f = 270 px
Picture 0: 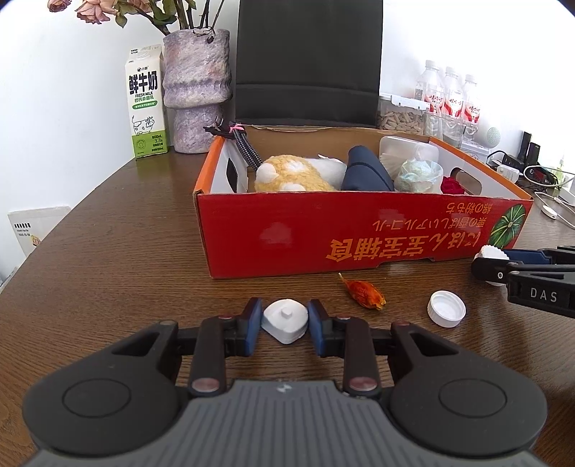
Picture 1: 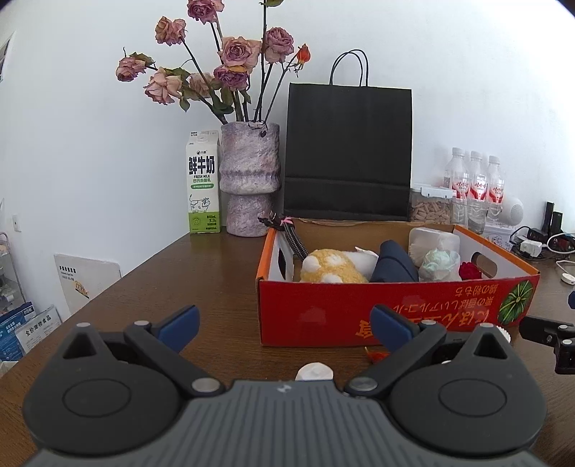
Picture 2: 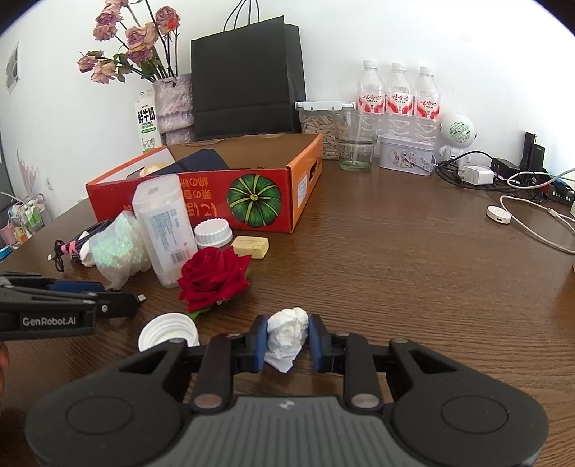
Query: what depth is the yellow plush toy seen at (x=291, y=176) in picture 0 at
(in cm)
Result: 23.2 cm
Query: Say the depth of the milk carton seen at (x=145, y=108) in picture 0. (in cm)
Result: 42.4 cm
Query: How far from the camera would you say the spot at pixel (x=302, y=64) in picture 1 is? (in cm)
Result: 36.5 cm
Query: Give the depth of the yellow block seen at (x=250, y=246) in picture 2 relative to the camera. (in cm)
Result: 24.1 cm
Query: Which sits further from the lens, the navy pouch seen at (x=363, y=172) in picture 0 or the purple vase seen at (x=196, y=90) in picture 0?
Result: the purple vase
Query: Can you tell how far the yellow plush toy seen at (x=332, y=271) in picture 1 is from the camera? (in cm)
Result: 27.9 cm
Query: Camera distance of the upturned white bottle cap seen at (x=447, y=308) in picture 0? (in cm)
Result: 16.3 cm
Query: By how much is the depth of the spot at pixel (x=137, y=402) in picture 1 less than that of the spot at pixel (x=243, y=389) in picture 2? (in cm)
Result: 9.3 cm
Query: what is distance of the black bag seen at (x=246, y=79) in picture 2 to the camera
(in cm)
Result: 47.3 cm
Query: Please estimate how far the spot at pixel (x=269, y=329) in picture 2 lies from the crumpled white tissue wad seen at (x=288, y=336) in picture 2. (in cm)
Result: 1.0 cm
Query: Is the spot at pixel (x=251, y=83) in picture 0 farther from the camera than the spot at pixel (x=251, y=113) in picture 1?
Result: no
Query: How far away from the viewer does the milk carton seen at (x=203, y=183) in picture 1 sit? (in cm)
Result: 56.3 cm
